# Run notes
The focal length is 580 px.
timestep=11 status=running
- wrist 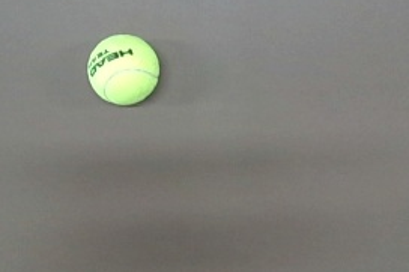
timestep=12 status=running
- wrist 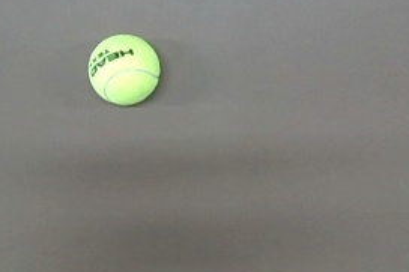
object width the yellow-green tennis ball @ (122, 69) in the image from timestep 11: 66 mm
